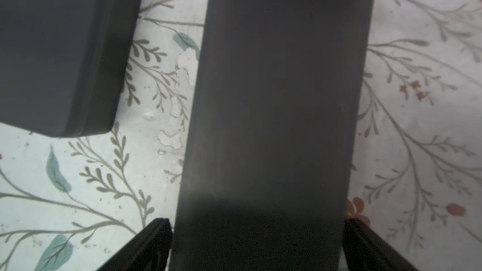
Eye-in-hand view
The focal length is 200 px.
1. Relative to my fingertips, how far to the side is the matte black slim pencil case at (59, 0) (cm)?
Left 9.6 cm.
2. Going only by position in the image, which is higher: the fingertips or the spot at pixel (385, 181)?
The spot at pixel (385, 181).
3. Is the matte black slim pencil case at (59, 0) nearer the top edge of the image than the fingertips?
Yes.
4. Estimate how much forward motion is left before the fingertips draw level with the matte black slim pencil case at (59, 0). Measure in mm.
45 mm.
